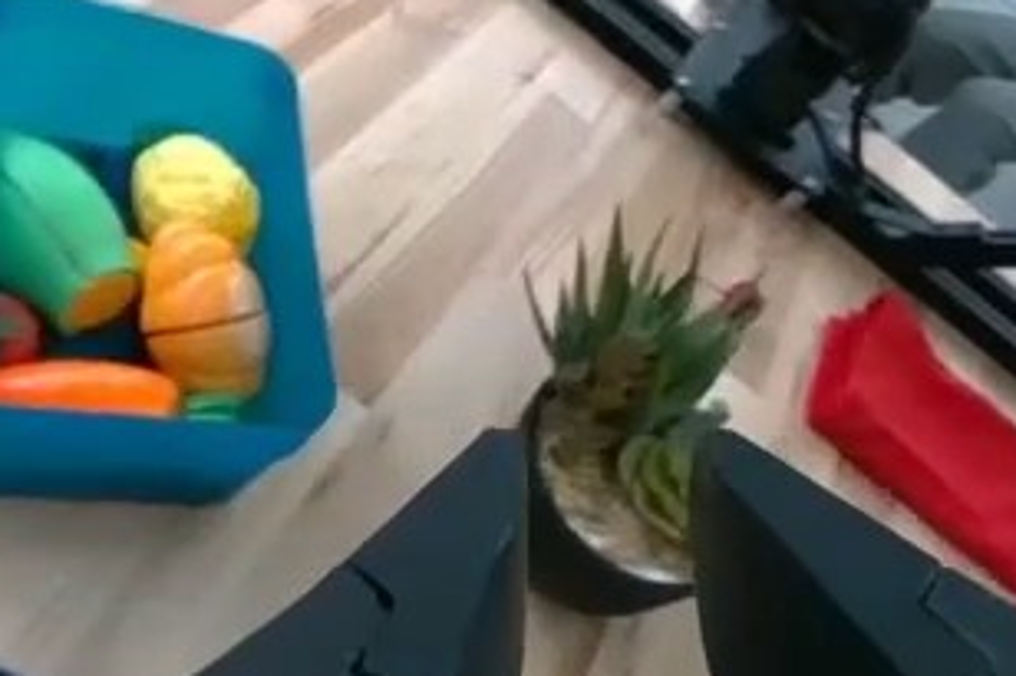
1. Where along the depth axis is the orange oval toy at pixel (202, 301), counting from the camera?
373 millimeters
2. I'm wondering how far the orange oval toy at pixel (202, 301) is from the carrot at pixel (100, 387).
47 millimeters
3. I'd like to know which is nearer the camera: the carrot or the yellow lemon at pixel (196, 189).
the carrot
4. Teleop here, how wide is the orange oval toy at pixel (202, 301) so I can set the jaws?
42 millimeters
